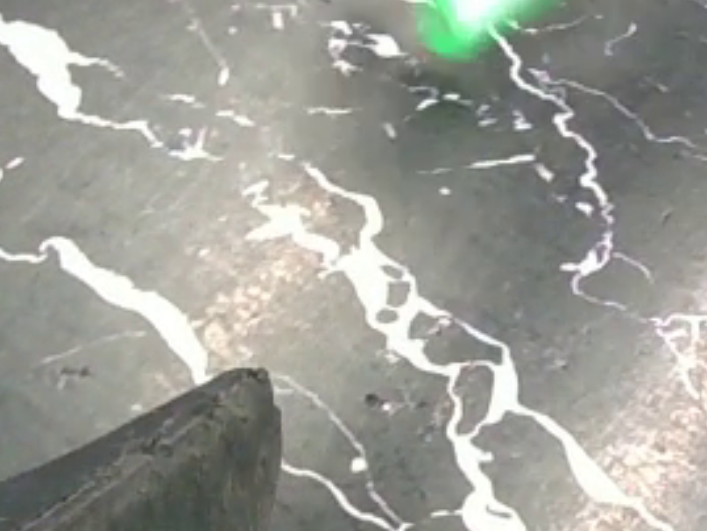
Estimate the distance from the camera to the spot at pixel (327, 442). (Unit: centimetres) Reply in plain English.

Relative to the camera, the spot at pixel (327, 442) sits at a depth of 29.2 cm.

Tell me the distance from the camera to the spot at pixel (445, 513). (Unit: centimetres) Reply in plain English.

From the lens, the spot at pixel (445, 513) is about 29.0 cm away.

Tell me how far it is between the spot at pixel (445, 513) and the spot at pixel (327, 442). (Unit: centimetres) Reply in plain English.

Taking depth into account, the spot at pixel (445, 513) and the spot at pixel (327, 442) are 3.5 cm apart.

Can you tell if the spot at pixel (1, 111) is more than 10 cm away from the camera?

yes

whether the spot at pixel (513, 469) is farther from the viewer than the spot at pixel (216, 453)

yes

